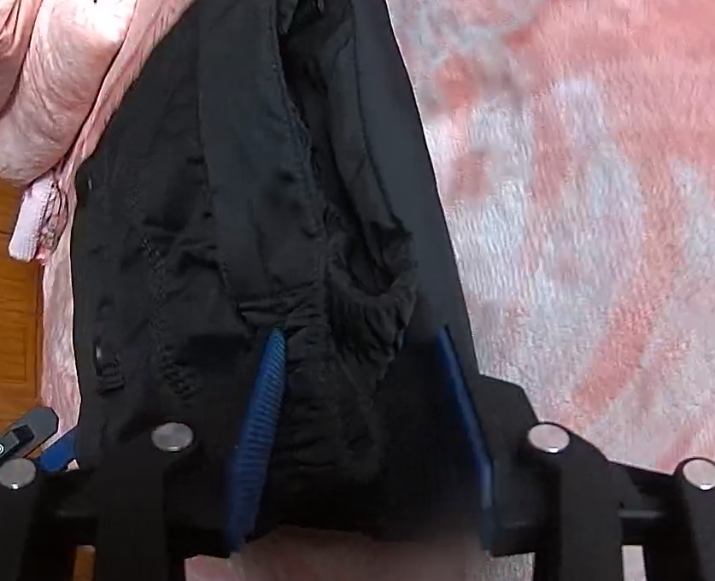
### How far is the point at (138, 492) from me, looking through this camera? (Unit: cm)
6.8

### Depth reading at the pants @ (253, 182)? (Unit: cm)
14.1

